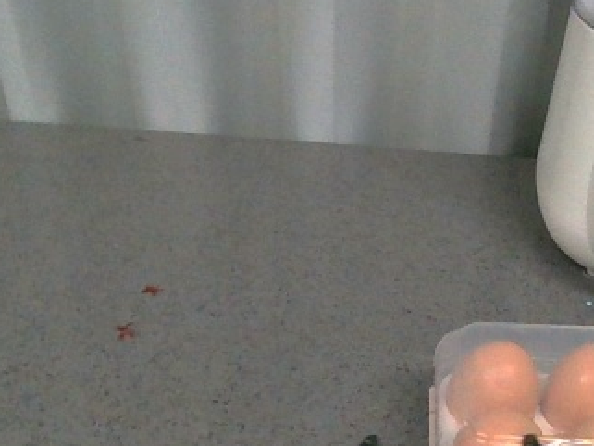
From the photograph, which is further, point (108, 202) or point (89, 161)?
point (89, 161)

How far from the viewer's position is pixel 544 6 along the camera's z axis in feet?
2.090

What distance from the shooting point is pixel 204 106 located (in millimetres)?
736

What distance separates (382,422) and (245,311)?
132mm

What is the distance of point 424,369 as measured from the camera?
0.411 meters

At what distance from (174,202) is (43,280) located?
0.144 meters

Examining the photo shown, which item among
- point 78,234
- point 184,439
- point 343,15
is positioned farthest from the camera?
point 343,15

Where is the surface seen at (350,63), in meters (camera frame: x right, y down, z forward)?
(0.050, -0.144, 0.691)

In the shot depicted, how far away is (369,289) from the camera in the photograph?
49.2 cm

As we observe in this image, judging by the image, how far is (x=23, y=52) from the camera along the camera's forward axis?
74.6 centimetres

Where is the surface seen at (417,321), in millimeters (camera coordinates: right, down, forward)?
(75, 61, 456)

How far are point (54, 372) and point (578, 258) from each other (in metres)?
0.335

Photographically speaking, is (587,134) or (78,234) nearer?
(587,134)

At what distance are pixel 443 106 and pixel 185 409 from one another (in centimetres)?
41.5

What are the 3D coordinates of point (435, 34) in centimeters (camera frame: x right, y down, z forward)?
(12.4, -16.6, 66.6)

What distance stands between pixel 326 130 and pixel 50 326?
0.354 m

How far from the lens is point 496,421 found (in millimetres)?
280

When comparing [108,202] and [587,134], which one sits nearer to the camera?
[587,134]

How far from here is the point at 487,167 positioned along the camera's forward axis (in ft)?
2.303

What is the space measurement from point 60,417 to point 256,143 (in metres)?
0.422

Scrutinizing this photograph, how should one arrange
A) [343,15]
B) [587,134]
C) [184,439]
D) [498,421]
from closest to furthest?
[498,421] < [184,439] < [587,134] < [343,15]

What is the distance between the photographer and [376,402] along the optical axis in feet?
1.259

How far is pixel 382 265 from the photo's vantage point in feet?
1.710
